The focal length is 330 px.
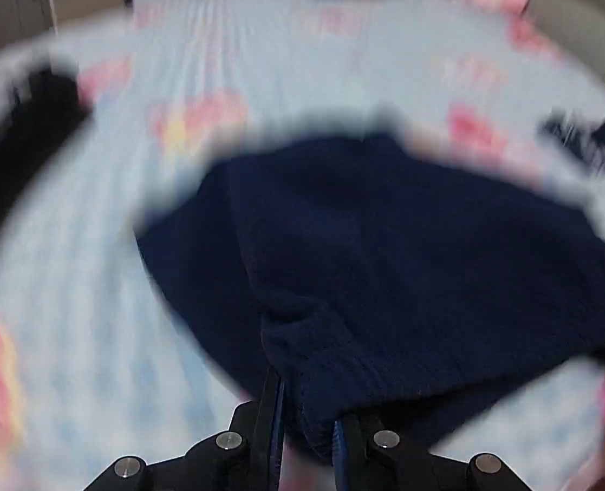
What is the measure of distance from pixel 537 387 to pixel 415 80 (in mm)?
489

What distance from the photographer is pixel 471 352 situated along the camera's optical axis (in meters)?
0.143

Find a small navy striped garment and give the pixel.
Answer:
[591,141]

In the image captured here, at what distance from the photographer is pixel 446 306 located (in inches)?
6.07

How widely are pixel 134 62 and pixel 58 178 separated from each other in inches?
16.67

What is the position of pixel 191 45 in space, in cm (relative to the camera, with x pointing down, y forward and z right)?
(-44.3, 60.5, -23.5)

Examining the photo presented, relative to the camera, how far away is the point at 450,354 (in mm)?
140

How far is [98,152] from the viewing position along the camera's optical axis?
31.0 cm

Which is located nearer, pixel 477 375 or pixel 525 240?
pixel 477 375

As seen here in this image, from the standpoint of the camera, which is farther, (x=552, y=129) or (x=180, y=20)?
(x=180, y=20)

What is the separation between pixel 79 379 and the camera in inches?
6.21

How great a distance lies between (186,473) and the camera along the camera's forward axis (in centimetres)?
5.9

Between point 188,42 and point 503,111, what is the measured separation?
2.121ft

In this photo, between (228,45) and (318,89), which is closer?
(318,89)

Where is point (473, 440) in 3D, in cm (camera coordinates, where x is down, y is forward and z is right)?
(11.0, 15.2, 10.1)

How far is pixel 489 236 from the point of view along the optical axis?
7.26 inches

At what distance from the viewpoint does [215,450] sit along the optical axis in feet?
0.225

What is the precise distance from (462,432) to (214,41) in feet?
2.541

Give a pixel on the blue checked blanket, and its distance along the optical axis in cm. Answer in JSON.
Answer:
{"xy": [91, 311], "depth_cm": 18.7}
